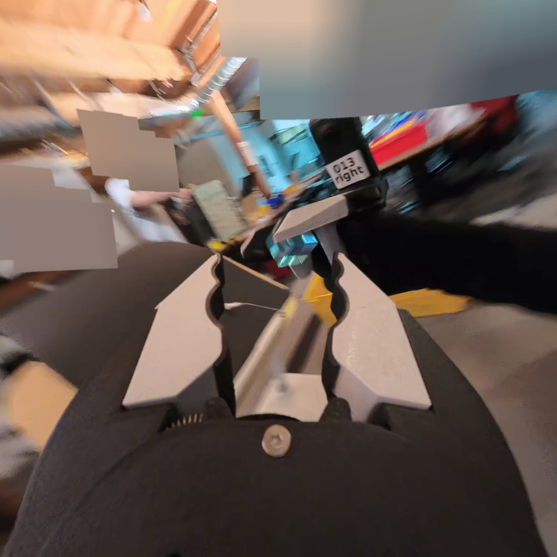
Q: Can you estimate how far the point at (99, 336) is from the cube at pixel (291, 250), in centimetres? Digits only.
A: 31
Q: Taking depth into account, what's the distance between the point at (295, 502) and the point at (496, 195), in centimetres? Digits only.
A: 282
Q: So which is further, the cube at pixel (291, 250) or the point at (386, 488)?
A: cube at pixel (291, 250)
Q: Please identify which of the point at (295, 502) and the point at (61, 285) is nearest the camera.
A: point at (295, 502)
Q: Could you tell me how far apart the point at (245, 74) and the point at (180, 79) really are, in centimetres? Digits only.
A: 107
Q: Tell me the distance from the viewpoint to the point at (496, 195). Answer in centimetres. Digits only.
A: 201
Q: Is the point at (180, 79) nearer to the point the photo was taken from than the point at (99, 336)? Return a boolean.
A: False
